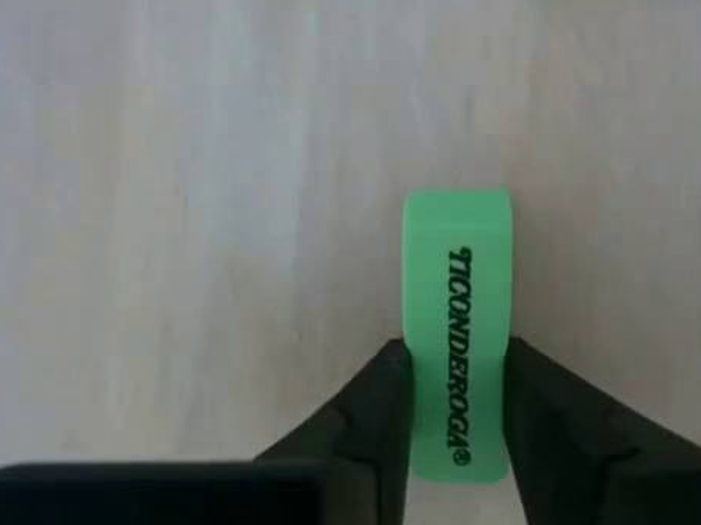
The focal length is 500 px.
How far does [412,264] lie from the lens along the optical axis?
96mm

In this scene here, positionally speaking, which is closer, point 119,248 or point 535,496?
point 535,496

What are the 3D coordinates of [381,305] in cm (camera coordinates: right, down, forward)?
(0.7, 0.9, 10.8)

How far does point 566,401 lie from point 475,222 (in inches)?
1.43

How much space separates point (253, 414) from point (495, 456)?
5.5 cm

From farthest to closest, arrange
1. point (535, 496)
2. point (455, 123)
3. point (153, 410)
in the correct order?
point (153, 410)
point (455, 123)
point (535, 496)

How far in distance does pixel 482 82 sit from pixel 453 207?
0.03 m

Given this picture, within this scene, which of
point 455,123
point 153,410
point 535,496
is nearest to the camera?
point 535,496

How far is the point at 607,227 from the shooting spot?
3.79 inches

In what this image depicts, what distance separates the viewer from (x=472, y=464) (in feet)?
0.32

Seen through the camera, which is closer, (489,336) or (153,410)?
(489,336)

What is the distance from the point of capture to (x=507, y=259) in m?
0.09

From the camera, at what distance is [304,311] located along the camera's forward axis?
0.368 ft

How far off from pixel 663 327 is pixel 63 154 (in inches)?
5.42

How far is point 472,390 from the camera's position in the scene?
3.75 inches

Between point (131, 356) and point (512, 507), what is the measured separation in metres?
0.09

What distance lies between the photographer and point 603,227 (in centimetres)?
9.7

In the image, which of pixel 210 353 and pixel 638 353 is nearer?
pixel 638 353

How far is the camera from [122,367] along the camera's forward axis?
0.12m

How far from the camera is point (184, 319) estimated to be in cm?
11.9

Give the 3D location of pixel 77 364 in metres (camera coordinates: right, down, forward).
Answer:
(-0.065, 0.024, 0.126)

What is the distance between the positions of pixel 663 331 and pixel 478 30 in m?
0.07

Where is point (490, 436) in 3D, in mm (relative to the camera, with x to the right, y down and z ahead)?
(28, 34, 95)
